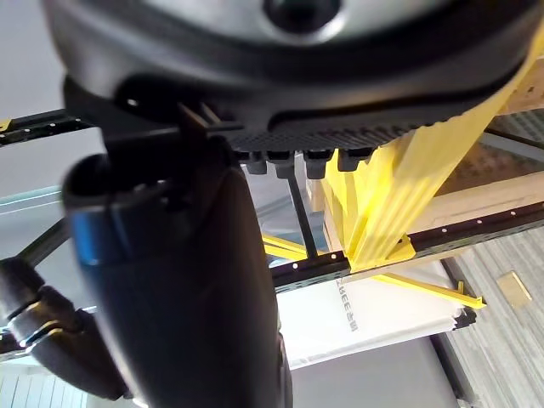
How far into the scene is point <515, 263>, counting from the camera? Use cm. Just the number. 92.7
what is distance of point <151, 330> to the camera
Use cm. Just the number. 4.9
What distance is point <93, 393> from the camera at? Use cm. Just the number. 17.7
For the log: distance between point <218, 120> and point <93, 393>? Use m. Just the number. 0.218
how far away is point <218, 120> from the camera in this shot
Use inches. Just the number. 2.6
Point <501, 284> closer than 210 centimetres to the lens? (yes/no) yes
